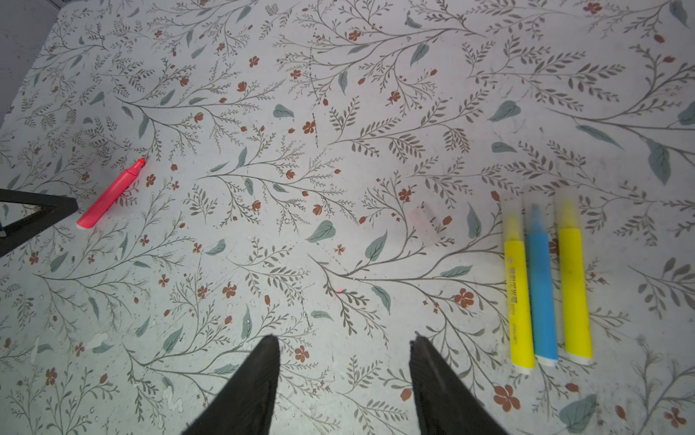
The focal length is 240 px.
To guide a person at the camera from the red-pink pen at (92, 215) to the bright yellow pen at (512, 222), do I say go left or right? right
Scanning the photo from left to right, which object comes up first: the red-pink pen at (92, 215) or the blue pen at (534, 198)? the red-pink pen
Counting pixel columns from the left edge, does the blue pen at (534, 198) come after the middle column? yes
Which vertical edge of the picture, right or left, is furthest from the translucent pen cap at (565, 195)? left
